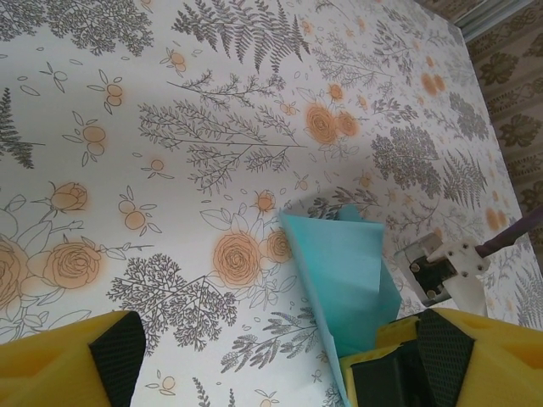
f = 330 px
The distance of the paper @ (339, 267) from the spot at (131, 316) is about 21.9 cm.
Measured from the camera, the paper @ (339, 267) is 28.4 cm away.
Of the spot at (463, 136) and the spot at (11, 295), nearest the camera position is the spot at (11, 295).
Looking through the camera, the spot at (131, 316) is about 8.8 cm away.
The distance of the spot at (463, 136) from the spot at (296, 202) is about 40.1 cm.
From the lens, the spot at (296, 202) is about 29.6 cm away.
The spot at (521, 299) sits 51.1 cm from the camera.
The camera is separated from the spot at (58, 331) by 7.7 cm.
